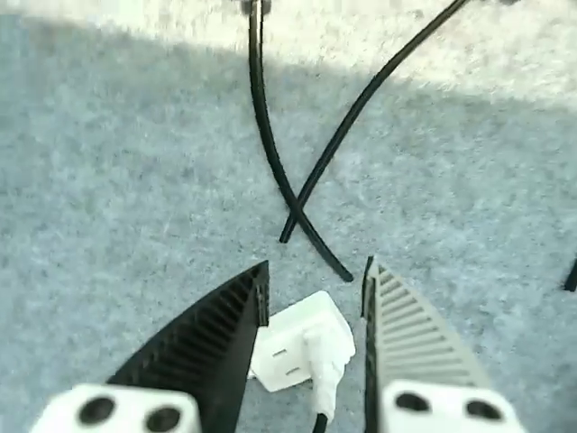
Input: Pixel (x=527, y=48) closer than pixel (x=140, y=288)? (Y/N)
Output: Y
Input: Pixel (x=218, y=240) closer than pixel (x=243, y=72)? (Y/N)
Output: N
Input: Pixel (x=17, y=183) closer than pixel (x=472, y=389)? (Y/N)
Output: N
